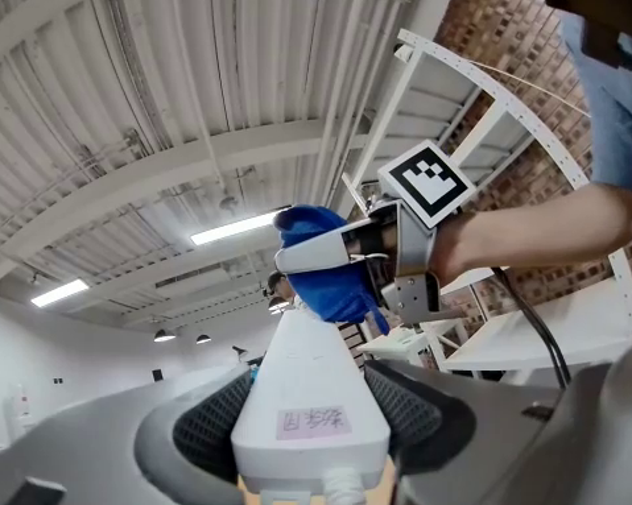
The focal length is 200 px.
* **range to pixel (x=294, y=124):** 175 cm
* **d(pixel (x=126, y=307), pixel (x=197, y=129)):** 377 cm
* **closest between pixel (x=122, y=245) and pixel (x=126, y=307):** pixel (x=122, y=245)
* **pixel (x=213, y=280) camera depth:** 317 cm
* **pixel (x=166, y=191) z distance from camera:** 175 cm
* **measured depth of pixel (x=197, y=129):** 145 cm
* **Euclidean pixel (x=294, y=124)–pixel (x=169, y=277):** 270 cm
